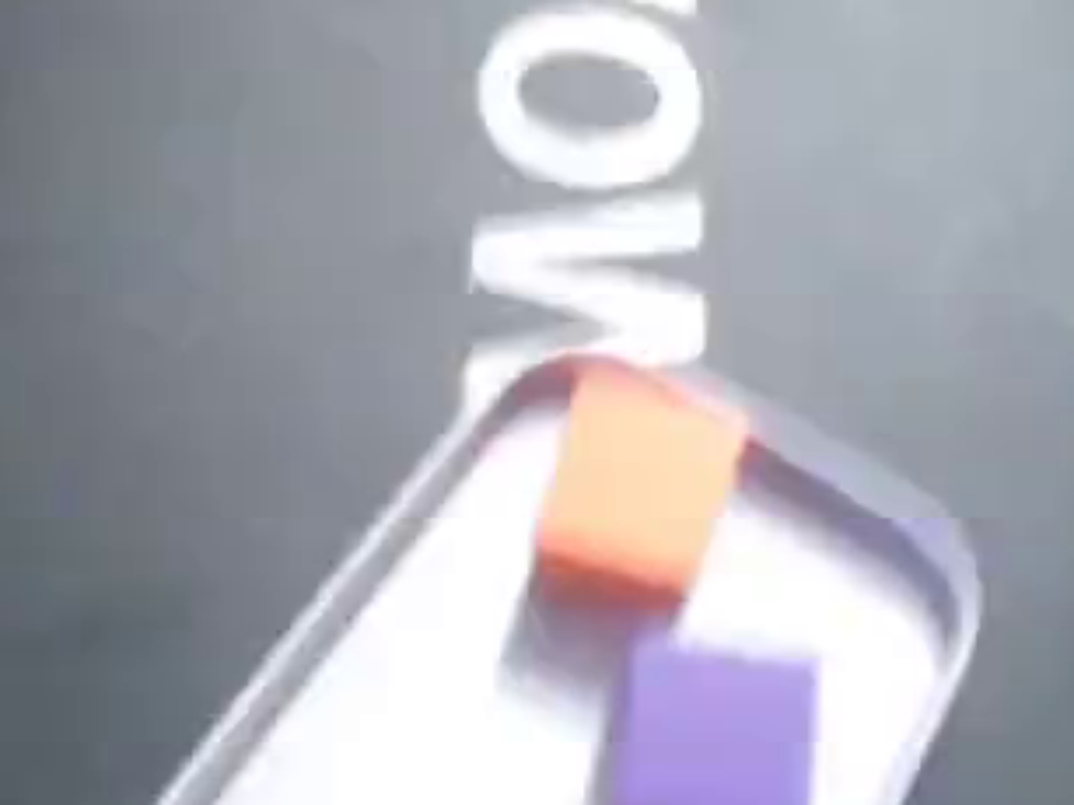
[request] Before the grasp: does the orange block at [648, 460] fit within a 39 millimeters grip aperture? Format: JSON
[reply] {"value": true}
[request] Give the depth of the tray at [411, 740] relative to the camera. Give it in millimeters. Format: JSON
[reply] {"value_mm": 161}
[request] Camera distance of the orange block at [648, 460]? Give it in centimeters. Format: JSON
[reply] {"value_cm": 16.3}
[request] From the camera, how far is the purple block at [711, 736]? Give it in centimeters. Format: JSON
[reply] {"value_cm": 15.0}
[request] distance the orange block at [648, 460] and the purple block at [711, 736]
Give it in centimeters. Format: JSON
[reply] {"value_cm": 3.7}
